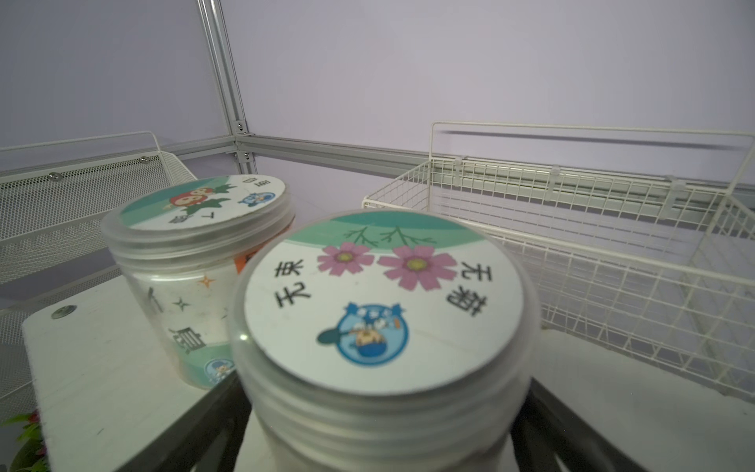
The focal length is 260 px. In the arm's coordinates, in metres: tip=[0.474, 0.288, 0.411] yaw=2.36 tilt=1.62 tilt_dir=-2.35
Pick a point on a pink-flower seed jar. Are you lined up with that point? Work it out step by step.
Pink-flower seed jar: at (383, 294)
Spot straight below the gripper: (374, 381)
Gap right in the picture ~ 0.003 m
Gap up in the picture ~ -0.013 m, after correcting for the viewing angle (in raw pixels, the point is above the landing spot)
Picture right, in the arm's axes = (cos(yaw), sin(yaw)) = (cos(2.36), sin(2.36)) = (-0.710, 0.704)
Picture up, in the arm's axes = (-sin(yaw), cos(yaw)) = (-0.704, -0.710)
Move = gap right * picture right + gap up * picture up = 0.003 * (-0.710, 0.704) + (-0.013) * (-0.704, -0.710) = (0.007, 0.011) m
Target = tip + move = (0.474, 0.288) + (0.007, 0.011) = (0.481, 0.299) m
Distance to move = sqrt(0.007**2 + 0.011**2) = 0.013 m
Lined up (within 0.02 m)? 0.013 < 0.02, so yes
